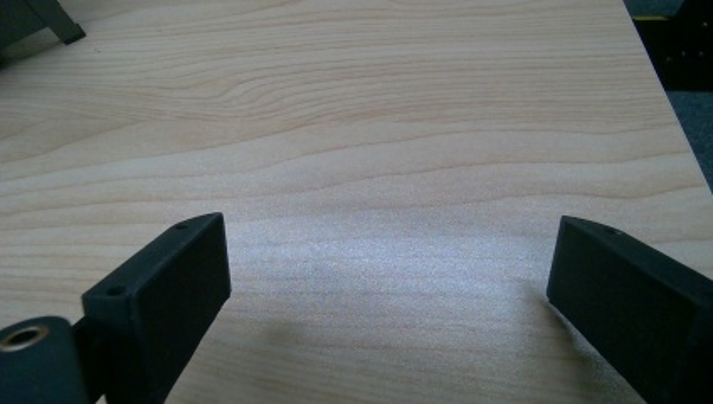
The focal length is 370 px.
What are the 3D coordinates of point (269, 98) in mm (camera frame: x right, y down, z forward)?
(-44, -53, 188)

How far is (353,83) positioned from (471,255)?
106mm

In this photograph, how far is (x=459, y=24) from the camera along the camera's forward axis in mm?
204

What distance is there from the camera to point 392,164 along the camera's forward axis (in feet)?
0.508

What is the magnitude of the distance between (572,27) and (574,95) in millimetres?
54

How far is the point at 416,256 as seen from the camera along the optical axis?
13.1 centimetres

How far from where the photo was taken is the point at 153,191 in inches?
6.31

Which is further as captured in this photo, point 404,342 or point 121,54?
point 121,54

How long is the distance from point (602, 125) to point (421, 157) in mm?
78

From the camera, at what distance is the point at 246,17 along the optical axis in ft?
0.777

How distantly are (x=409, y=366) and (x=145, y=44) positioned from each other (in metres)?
0.246

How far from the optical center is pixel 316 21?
223 mm

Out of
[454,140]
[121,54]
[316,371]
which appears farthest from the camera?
[121,54]

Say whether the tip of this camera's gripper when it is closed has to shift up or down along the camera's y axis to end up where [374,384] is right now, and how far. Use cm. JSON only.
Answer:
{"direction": "down", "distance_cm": 4.8}

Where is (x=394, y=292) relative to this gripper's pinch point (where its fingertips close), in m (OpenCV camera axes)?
(0.004, 0.024, 0.013)

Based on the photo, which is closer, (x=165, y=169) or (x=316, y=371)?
(x=316, y=371)

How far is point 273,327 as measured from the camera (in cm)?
12.2

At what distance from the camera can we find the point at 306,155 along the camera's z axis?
16.3cm

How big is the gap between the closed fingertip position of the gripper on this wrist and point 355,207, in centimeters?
3.4

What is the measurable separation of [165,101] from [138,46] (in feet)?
0.225

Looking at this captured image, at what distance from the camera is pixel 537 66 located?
0.178m

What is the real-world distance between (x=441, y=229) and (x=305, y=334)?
0.199 feet

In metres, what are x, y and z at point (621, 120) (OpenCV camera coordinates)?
(0.113, -0.035, 0.154)

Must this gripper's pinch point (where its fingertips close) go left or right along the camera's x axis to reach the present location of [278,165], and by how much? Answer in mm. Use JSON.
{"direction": "left", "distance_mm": 43}

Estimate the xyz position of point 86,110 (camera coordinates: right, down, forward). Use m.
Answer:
(-0.149, -0.051, 0.201)

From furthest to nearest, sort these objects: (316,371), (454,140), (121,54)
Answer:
(121,54) → (454,140) → (316,371)

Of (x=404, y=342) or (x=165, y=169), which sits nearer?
(x=404, y=342)
